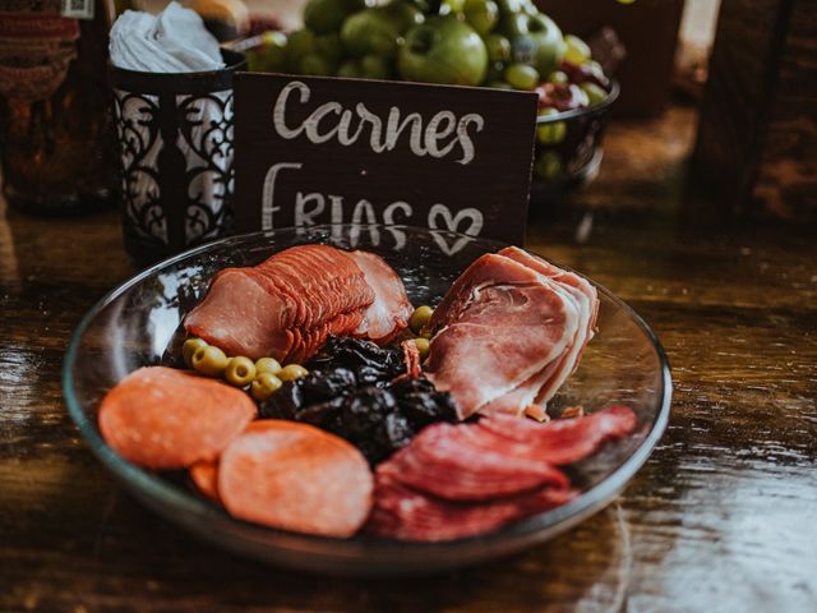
Q: The length of the charcuterie platter at pixel <365, 393> is what? Give it in inches. Roughly is fine. Reply in plain English.
A: Best guess, 13 inches.
Q: Please tell me how long the salami slice at pixel <172, 418> is. Give it in inches. Roughly is fine. Reply in plain English.
A: Roughly 3 inches.
Q: If I drew a straight line from the charcuterie platter at pixel <365, 393> to the salami slice at pixel <172, 418>, how long would it be? Give it in inches. Roughly is fine. Reply in plain English.
A: Somewhere around 4 inches.
